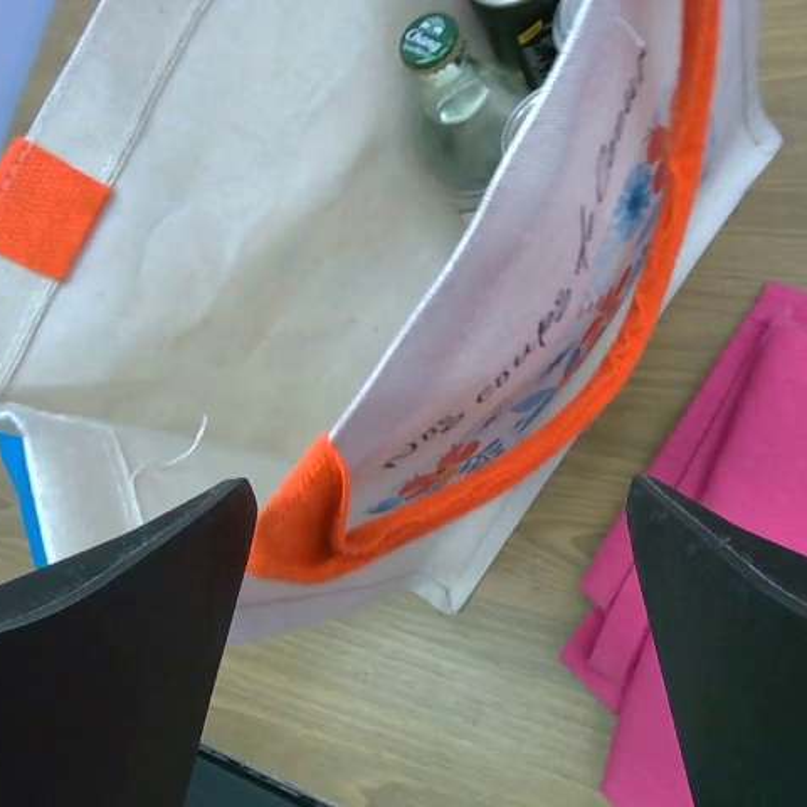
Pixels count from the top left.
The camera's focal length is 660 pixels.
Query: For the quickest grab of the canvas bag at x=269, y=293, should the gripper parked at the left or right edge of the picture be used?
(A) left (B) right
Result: (A) left
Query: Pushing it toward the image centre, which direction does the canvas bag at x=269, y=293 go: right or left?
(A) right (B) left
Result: (A) right
